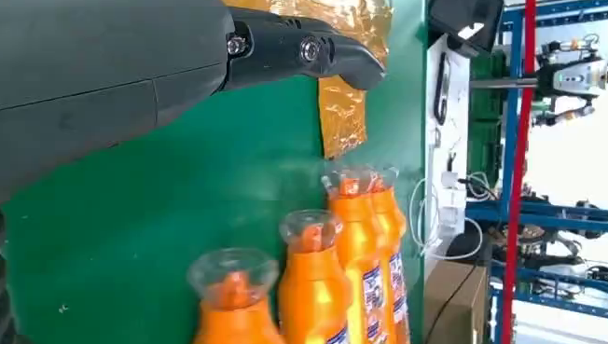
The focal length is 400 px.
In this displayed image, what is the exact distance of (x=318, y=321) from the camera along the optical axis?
0.37 metres

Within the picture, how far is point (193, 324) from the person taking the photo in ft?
1.00

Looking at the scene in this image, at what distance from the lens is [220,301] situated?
279mm

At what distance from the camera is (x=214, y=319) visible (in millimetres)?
279

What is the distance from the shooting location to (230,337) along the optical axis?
0.28 m

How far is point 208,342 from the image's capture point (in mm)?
279

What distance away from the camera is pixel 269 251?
0.39 metres
